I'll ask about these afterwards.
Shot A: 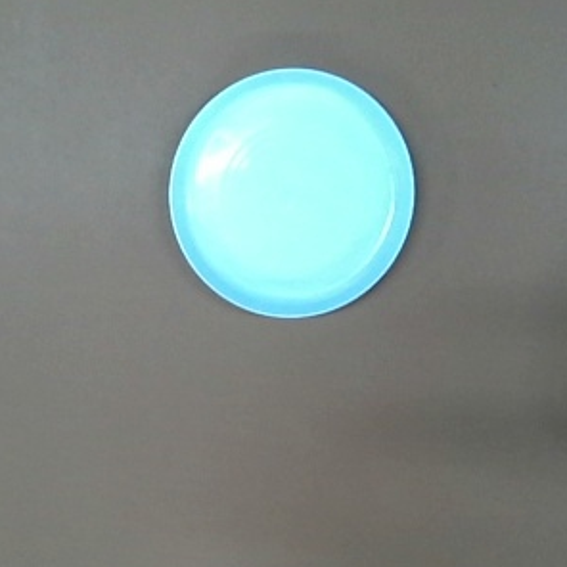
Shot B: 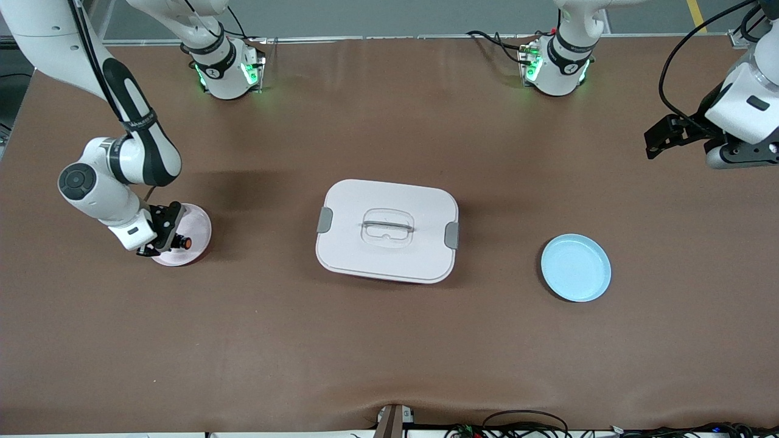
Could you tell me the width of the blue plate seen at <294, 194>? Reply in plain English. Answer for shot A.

7.3 inches

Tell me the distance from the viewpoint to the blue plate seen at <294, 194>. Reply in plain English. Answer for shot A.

The camera is 22.5 inches from the blue plate seen at <294, 194>.

